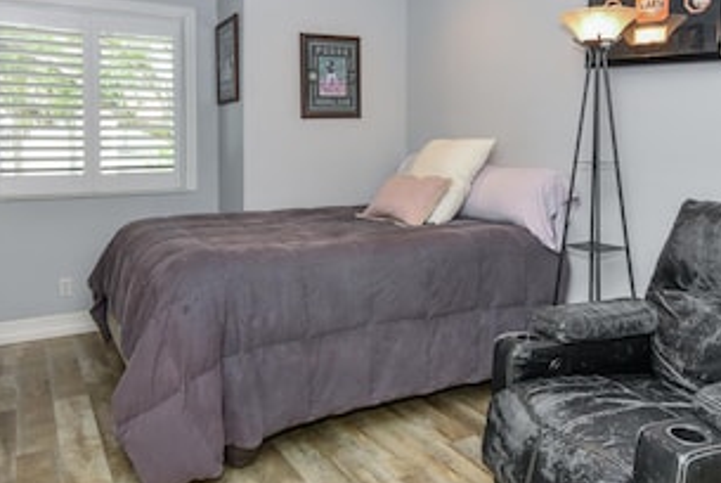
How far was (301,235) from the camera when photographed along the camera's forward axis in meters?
3.05

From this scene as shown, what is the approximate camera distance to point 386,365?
9.16 ft

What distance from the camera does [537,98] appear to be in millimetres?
3551

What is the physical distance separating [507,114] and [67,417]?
9.41ft

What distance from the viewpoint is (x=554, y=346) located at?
211 cm

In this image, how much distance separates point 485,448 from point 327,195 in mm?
2691

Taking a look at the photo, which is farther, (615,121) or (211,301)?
(615,121)

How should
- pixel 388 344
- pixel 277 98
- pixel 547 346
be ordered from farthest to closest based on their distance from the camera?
pixel 277 98
pixel 388 344
pixel 547 346

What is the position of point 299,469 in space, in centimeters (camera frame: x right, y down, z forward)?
(-24, 87, 250)

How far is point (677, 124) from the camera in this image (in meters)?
2.84

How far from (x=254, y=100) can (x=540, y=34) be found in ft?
6.07

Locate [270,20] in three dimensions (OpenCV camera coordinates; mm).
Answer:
(-599, -1486, 4095)

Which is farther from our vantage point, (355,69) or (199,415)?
(355,69)

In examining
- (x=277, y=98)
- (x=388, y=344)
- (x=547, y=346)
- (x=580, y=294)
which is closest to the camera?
(x=547, y=346)

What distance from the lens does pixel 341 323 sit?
8.69 ft

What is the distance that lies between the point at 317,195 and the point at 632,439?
307cm

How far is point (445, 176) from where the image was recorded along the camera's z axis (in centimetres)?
358

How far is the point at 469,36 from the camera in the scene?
159 inches

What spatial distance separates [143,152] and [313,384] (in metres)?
2.50

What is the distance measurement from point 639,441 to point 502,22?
9.43 ft

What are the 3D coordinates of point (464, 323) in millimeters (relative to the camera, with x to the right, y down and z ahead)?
(490, 373, 2999)

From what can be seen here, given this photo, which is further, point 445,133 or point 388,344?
point 445,133

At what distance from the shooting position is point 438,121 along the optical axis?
4400 mm
